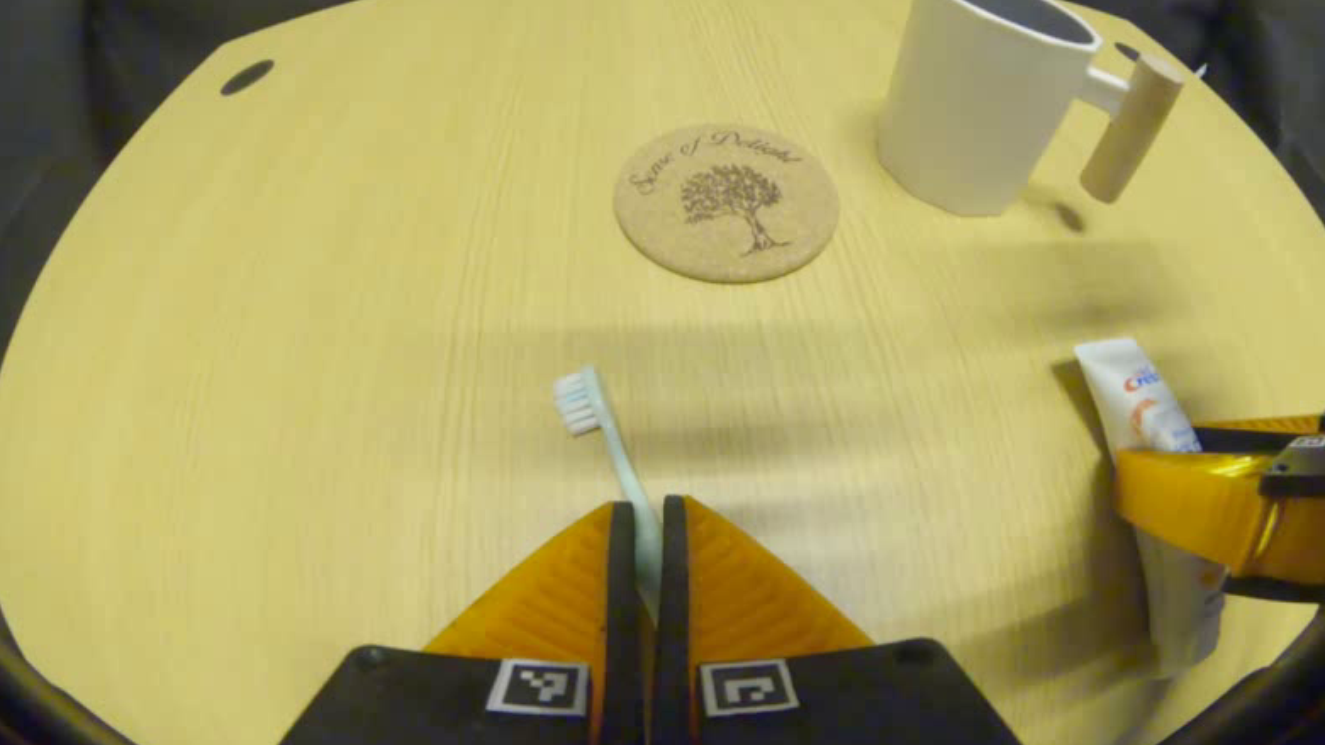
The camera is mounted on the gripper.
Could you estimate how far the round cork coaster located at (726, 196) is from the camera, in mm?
228 mm

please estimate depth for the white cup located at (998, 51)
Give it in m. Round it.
0.15 m

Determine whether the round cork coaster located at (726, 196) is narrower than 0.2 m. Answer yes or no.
yes

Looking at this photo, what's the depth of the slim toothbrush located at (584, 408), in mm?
176 mm

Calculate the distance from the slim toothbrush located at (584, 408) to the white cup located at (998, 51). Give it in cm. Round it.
21 cm

